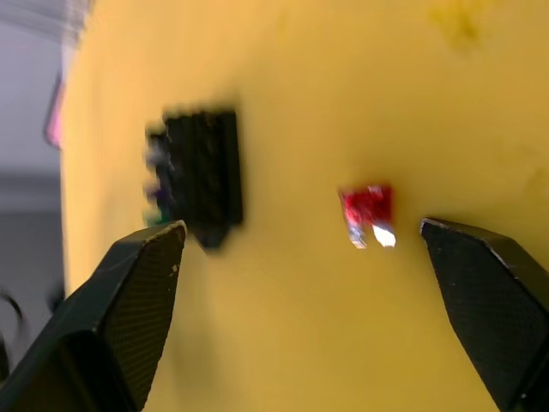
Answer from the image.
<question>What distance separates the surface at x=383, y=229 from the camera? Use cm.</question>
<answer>10 centimetres</answer>
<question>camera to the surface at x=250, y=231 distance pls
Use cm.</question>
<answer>15 centimetres</answer>
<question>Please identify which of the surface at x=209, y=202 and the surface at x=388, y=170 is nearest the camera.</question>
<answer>The surface at x=388, y=170</answer>
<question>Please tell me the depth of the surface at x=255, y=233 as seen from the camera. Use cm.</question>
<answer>15 centimetres</answer>
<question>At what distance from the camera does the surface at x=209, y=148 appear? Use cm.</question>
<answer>16 centimetres</answer>
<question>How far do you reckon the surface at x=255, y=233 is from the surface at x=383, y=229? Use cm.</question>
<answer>7 centimetres</answer>
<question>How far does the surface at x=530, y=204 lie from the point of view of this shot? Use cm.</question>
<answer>8 centimetres</answer>
